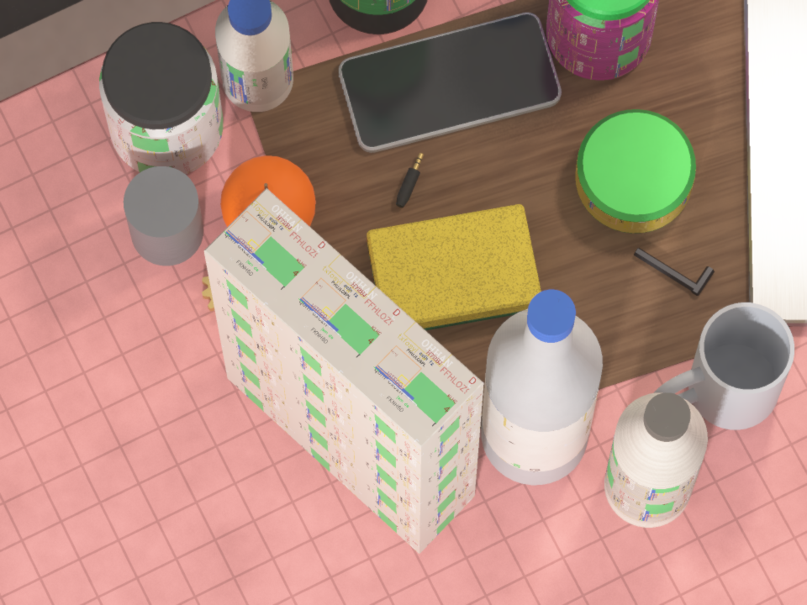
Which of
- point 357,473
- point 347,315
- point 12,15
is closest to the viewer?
point 347,315

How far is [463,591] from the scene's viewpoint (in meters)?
2.441

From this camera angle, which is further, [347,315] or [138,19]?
[138,19]

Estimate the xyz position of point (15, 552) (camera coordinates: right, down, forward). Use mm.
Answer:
(-272, 175, 2450)

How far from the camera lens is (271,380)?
2361 mm

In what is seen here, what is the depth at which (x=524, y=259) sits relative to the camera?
2.483 m

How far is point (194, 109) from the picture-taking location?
95.49 inches

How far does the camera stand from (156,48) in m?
2.435

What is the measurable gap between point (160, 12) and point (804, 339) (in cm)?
98.0

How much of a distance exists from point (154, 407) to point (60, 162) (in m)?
0.197

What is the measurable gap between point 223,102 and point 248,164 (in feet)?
0.288

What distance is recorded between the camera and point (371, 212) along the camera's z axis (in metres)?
2.520

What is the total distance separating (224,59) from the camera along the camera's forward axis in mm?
2462

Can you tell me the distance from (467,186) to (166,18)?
0.814m

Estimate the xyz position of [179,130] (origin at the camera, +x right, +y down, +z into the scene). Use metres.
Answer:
(-0.156, -0.120, 2.437)

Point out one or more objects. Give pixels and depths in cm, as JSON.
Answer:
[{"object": "bottle", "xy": [255, 54], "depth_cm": 244.1}, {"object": "sponge", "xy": [456, 266], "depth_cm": 248.1}]

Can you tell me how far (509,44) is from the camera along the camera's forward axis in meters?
2.548

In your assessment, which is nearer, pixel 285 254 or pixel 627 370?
pixel 285 254
